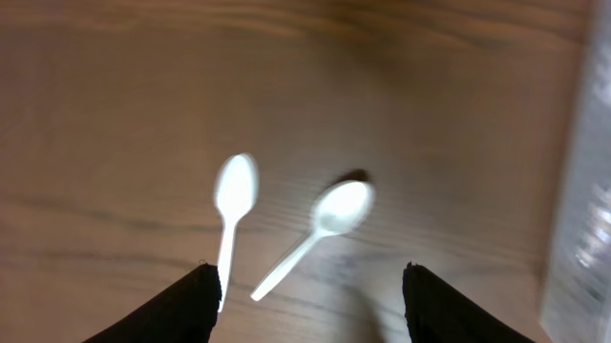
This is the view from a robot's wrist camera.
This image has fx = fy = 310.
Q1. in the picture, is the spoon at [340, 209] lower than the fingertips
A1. no

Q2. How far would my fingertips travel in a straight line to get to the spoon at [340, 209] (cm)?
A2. 19.0

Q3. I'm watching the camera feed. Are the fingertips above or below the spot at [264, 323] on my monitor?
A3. above

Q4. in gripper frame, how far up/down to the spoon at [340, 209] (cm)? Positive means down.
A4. 8.3

